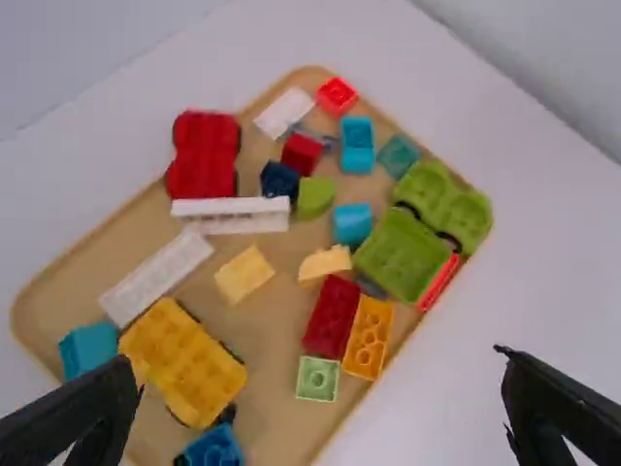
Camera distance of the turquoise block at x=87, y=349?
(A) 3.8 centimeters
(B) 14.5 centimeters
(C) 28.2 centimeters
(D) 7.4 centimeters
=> C
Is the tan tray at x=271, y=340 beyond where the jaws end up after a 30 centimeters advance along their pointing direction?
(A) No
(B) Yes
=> A
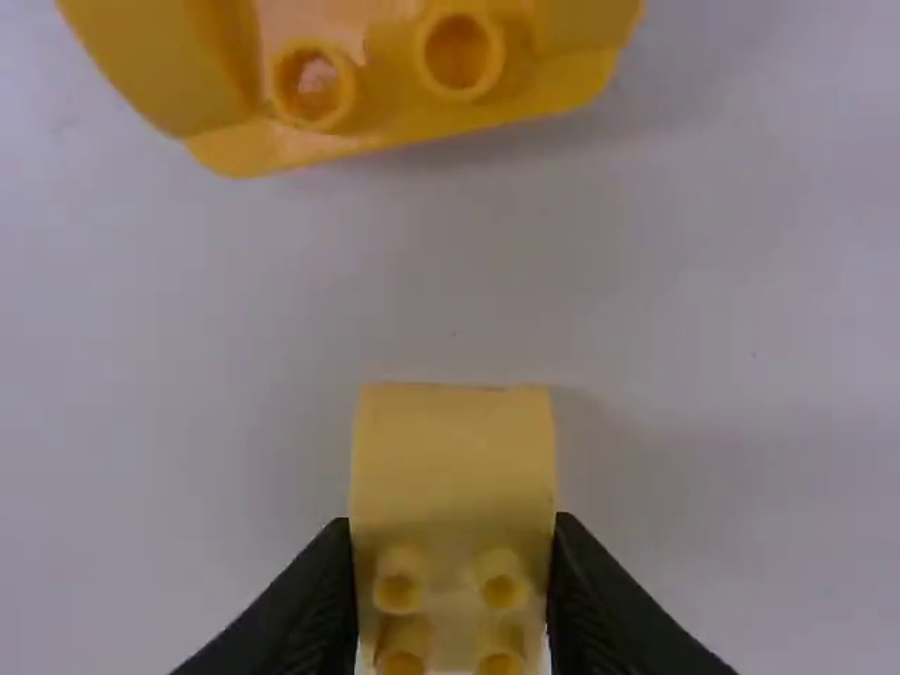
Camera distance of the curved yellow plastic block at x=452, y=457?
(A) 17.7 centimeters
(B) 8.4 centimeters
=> B
